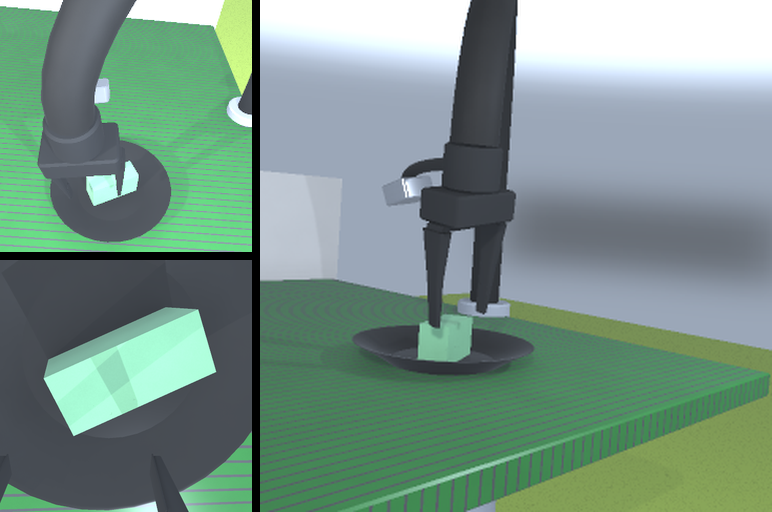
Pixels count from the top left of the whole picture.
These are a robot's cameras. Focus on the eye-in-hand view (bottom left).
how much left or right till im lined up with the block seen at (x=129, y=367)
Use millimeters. right by 24 millimeters
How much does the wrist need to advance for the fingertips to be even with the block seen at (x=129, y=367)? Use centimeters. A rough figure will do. about 2 centimeters
